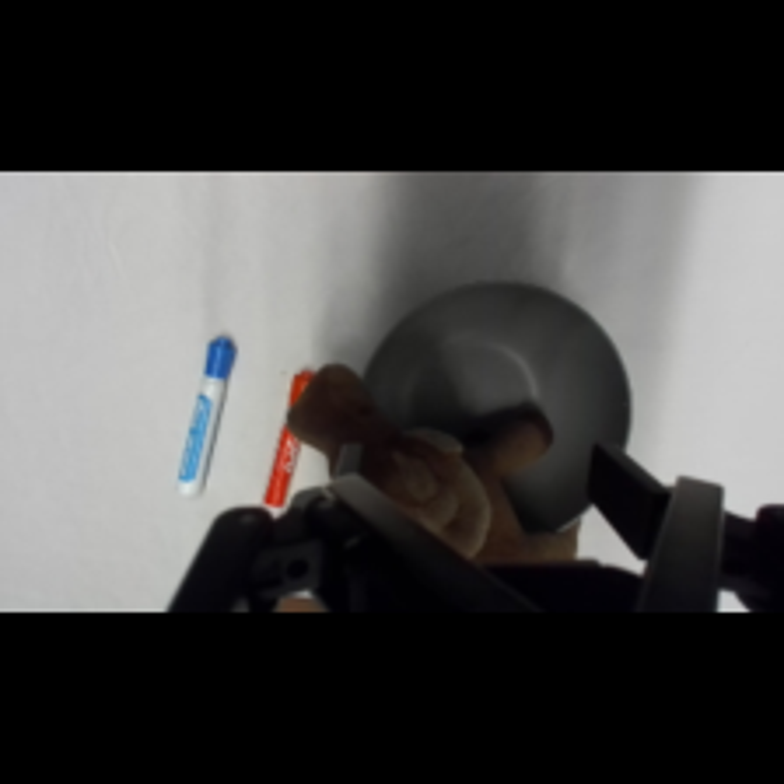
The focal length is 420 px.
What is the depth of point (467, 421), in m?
0.33
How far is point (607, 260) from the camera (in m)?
0.31
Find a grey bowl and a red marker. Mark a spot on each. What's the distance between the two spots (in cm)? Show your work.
Grey bowl: at (470, 362), depth ≈ 32.0 cm
Red marker: at (288, 453), depth ≈ 32.1 cm
Gap in the image plane ≈ 15.4 cm
Depth gap = 32.1 - 32.0 = 0.1 cm
Straight-line distance = sqrt(gap in the image plane^2 + depth gap^2) = sqrt(15.4^2 + 0.1^2) = 15.4 cm
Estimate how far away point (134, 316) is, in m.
0.32
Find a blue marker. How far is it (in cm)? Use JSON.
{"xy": [222, 355], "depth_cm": 31.3}
